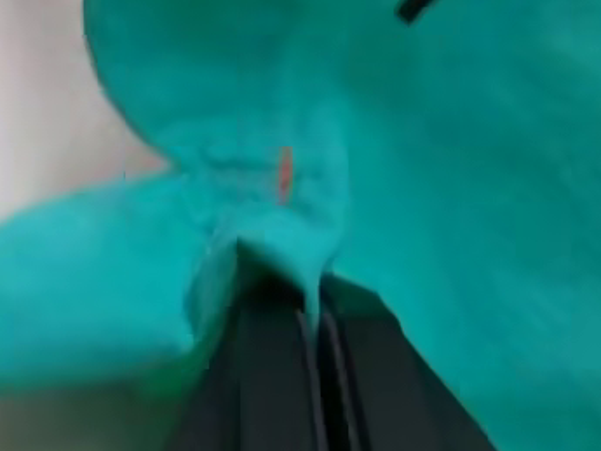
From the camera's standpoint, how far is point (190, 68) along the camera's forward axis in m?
0.121

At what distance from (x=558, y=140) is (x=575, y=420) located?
0.041 m

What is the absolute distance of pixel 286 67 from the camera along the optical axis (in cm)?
12.2

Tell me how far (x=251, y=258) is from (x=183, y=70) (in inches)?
1.99

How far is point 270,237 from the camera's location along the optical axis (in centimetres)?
8.9

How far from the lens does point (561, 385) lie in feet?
0.330

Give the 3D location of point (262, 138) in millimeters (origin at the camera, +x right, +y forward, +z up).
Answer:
(-7, 119, 15)

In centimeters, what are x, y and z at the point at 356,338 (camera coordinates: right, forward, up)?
(0.6, 7.4, -1.2)

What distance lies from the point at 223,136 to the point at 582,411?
70 mm

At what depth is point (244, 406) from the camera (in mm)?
65

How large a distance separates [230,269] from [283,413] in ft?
0.087

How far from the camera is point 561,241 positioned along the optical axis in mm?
106

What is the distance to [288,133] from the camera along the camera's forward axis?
119 millimetres

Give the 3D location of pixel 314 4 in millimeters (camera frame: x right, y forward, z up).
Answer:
(2, 118, 38)

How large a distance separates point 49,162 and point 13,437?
0.209 ft

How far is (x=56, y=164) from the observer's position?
0.491 feet

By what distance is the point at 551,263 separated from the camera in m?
0.106

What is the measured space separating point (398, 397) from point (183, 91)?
0.244 feet
